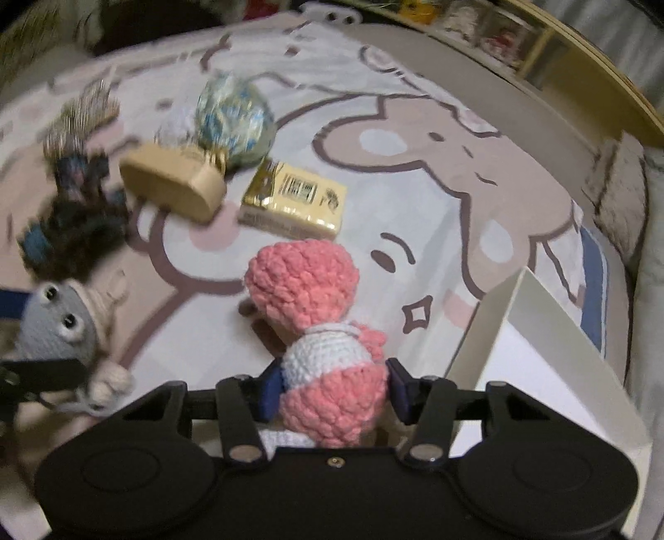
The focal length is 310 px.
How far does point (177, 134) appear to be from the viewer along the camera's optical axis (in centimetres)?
20.0

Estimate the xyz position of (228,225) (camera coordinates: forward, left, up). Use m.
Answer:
(0.216, 0.082, 0.046)

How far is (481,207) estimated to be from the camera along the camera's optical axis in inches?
12.21

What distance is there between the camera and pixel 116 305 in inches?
6.31

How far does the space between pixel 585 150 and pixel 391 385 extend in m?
1.009

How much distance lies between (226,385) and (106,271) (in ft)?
0.497

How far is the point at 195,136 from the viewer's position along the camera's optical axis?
0.207 meters

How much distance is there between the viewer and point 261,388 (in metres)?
0.103

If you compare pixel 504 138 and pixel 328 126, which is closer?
pixel 328 126

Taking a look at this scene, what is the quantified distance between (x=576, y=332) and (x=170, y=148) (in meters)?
0.349

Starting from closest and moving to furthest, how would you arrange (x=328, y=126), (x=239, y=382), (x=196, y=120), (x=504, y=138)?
(x=239, y=382)
(x=196, y=120)
(x=328, y=126)
(x=504, y=138)

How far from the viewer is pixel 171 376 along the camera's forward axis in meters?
0.155

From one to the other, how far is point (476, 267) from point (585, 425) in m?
0.210

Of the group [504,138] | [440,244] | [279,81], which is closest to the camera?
[440,244]

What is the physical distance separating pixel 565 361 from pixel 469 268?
0.419 ft

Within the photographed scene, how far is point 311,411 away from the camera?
0.108 meters

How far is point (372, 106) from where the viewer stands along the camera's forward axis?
35.6cm

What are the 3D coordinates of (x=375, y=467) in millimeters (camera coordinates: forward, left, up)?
(52, -7, -35)

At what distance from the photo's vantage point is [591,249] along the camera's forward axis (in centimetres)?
35.5

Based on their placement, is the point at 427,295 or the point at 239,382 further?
the point at 427,295

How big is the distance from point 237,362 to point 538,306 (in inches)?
8.86

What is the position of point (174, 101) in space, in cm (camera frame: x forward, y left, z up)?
(26.5, 18.5, 20.9)

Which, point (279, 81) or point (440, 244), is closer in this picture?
point (440, 244)
